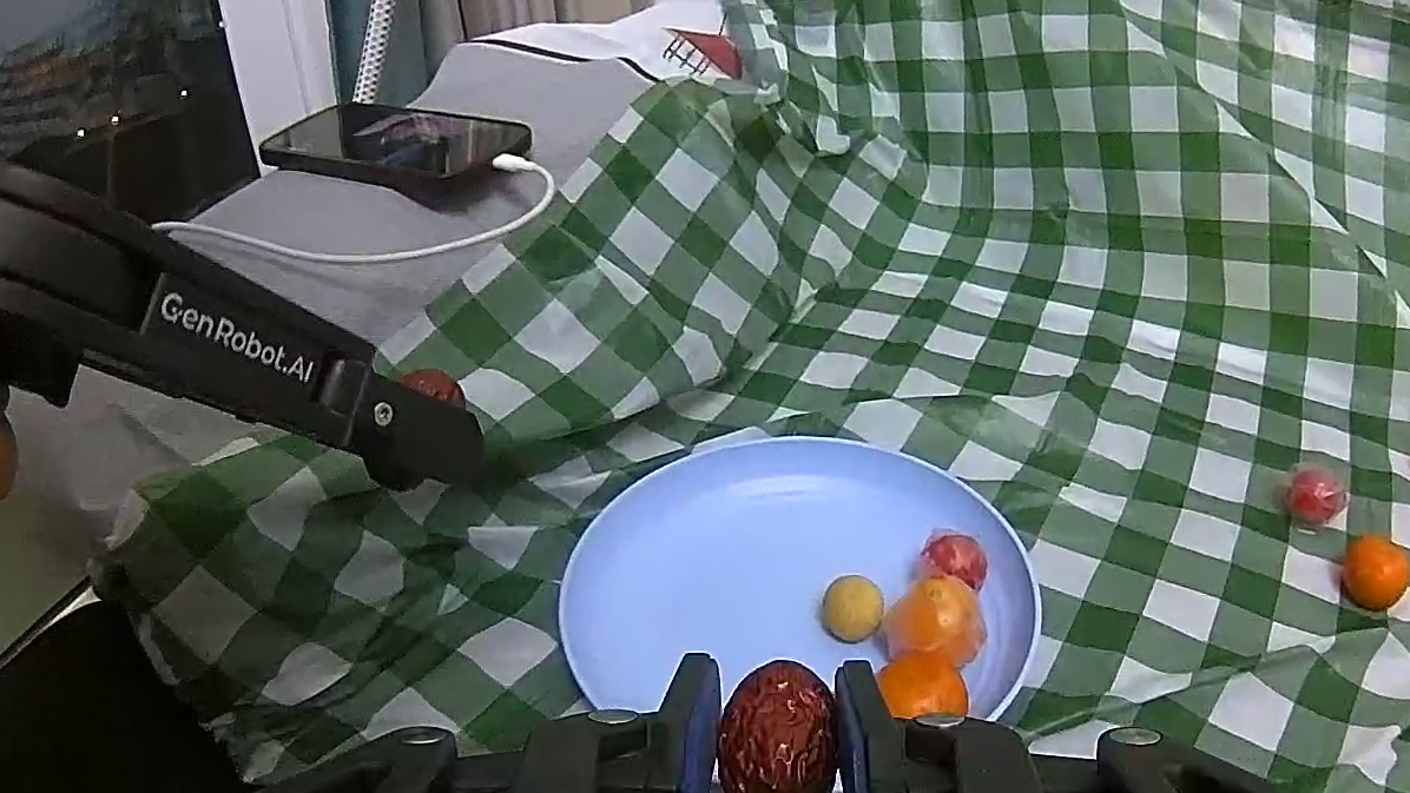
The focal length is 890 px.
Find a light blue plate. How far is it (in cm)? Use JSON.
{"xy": [717, 544], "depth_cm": 41.3}
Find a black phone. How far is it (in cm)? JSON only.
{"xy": [399, 141], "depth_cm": 42.5}
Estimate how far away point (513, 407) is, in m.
0.388
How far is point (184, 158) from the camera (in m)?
1.212
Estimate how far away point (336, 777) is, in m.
0.078
